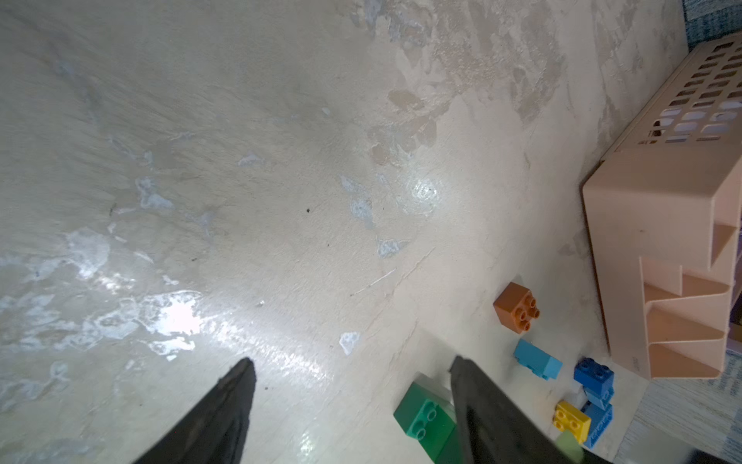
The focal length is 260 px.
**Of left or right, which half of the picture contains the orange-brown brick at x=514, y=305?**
Right

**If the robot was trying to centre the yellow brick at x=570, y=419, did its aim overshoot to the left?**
Yes

